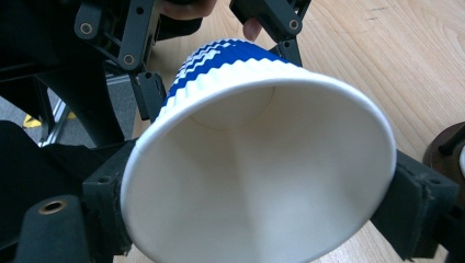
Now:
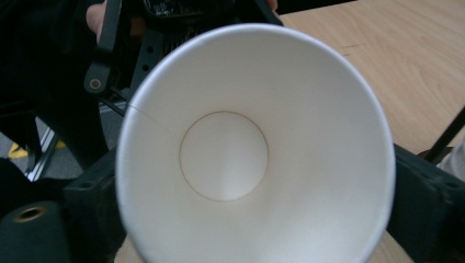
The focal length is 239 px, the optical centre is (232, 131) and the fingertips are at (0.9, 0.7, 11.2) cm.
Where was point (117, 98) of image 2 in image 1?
[114, 46]
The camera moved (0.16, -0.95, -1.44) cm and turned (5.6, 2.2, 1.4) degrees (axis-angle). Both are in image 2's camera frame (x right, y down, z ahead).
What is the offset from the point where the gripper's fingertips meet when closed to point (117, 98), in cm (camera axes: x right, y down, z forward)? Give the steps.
In image 1: (114, 46)
Lens distortion: small
Corrected for the turn = (114, 46) rotated by (-5.6, -2.2, -1.4) degrees = (104, 73)
Parallax in y = 73 - 98 = -25 px
Pixels from centre = 73 - 131 = -58 px
Depth = (focal length × move down - pixels from centre × move ahead) / parallax = (239 × (-0.95) - (-58) × (-1.44)) / (-25) = (-227.05 - 83.52) / (-25) = -310.57 / (-25) = 12.4 cm
Right of the camera = (x - centre x) × depth / focal length = (117 - 232) × 12.4 / 239 = -6.0 cm
Down from the camera = (y - centre y) × depth / focal length = (98 - 131) × 12.4 / 239 = -1.7 cm
From the fingertips = (right, down, depth) - fingertips = (-6.0, -1.7, 12.4) - (0.9, 0.7, 11.2) = (-6.9, -2.4, 1.2) cm
Between the fingers? no
